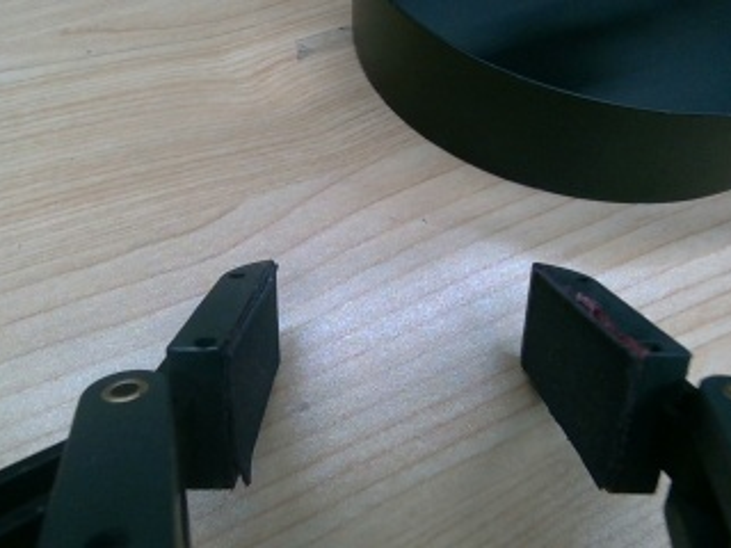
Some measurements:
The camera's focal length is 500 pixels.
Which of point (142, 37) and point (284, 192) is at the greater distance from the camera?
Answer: point (142, 37)
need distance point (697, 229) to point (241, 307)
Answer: I get 117mm.
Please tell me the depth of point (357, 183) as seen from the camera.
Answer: The camera is 133mm from point (357, 183).
